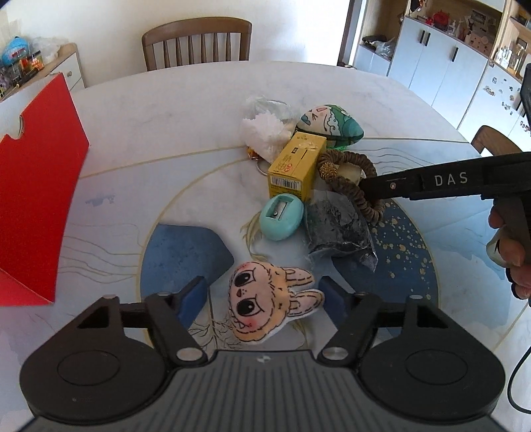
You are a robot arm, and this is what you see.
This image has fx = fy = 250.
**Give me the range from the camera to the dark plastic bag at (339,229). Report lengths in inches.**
7.0

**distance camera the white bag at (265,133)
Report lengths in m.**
0.220

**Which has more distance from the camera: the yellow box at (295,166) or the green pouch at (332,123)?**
green pouch

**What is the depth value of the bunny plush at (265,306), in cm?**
12.3

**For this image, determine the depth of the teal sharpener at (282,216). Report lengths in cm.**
18.2

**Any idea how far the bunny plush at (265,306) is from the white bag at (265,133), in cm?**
15.8

